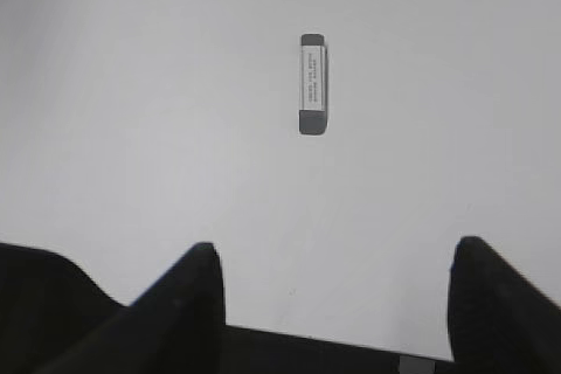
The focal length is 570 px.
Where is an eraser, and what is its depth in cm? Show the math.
Position in the image: (313, 59)
Edges: (313, 135), (315, 34)
Size in pixels = sqrt((315 - 313)^2 + (135 - 34)^2) = 101 px
True size ≈ 6.6 cm
Depth = focal length * true size / size in pixels = 570 * 6.6 / 101 = 37.2 cm
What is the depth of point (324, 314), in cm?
31.2
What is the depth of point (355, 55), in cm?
36.9
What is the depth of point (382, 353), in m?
0.308
